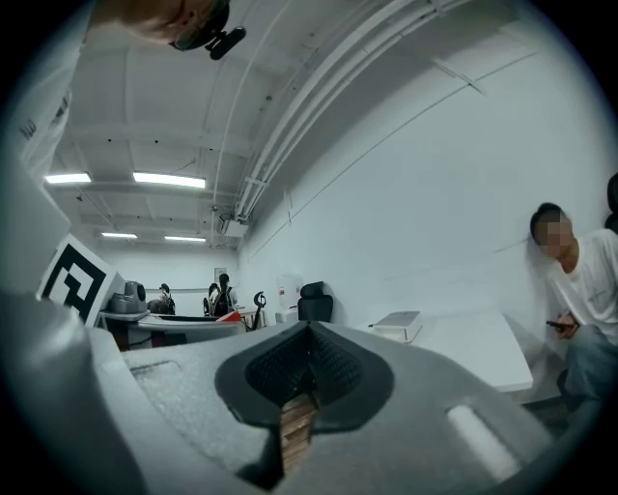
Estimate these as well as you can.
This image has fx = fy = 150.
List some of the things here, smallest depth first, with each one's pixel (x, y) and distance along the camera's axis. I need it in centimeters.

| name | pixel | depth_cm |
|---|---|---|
| white box | [403, 327] | 56.6 |
| black office chair | [313, 305] | 145.6 |
| white box | [291, 315] | 158.7 |
| black office chair | [261, 298] | 174.0 |

